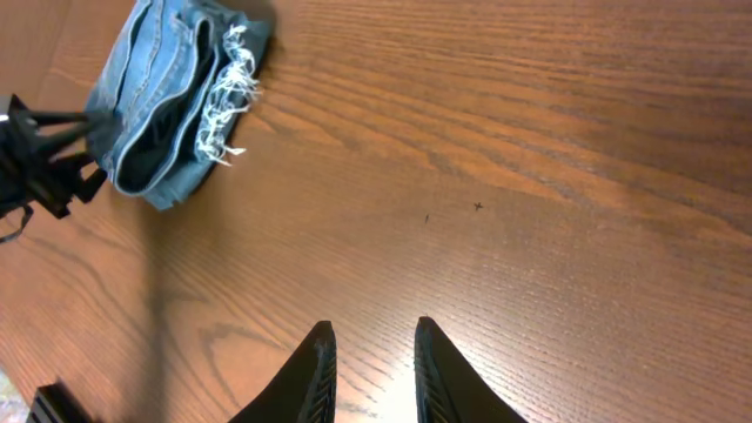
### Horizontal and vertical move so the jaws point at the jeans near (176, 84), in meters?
left: 0.187 metres and up: 0.031 metres

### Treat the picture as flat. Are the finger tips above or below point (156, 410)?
above

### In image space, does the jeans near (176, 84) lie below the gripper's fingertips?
no

